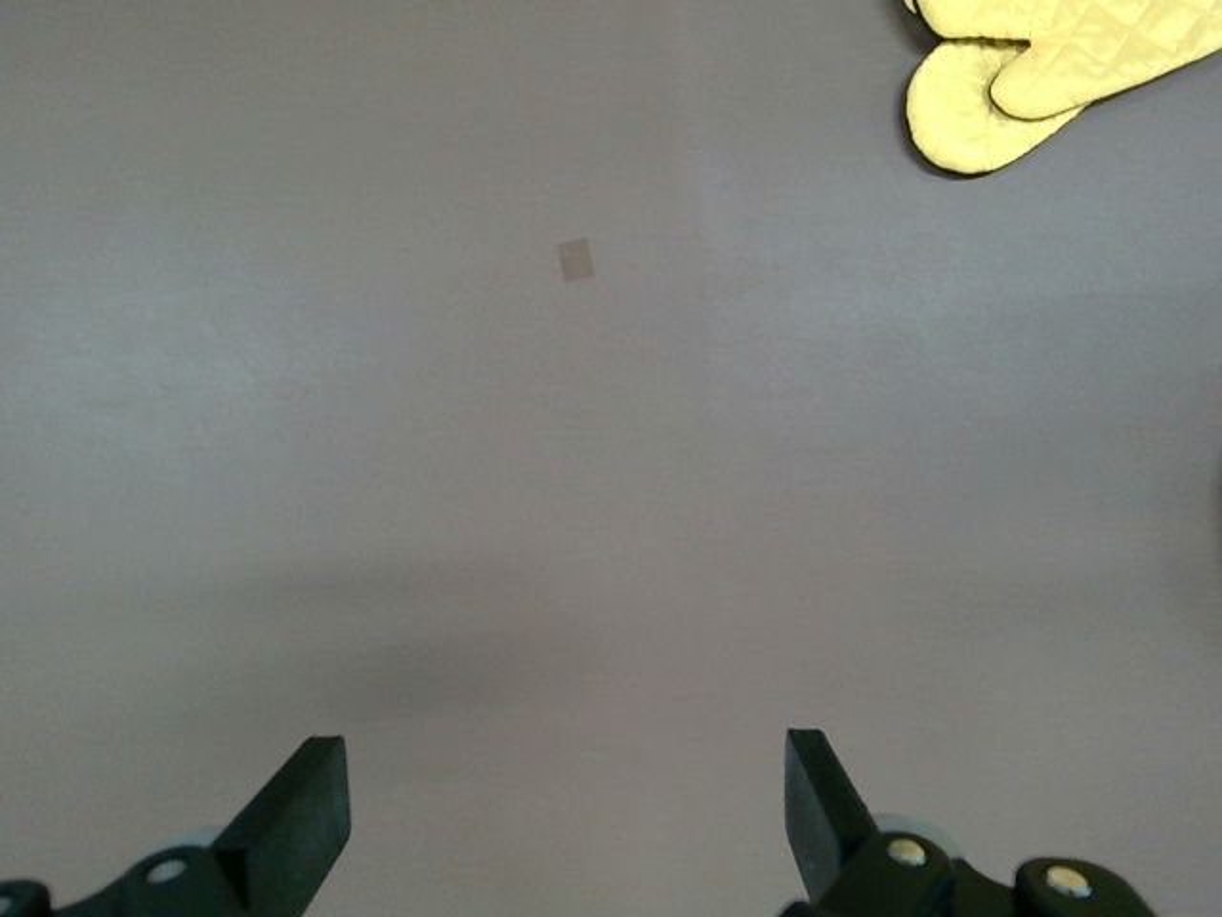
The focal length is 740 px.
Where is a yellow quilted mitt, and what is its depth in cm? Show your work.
Location: (961, 132)
Opposite edges: (932, 53), (1022, 155)
Size in the image = √((1022 − 932)² + (155 − 53)²) = 136 px
Physical size ≈ 10.0 cm
Depth = focal length × physical size / size in the image = 740 × 10.0 / 136 = 54.4 cm
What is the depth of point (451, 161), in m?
0.569
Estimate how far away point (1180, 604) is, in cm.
58.3
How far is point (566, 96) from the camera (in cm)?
56.4
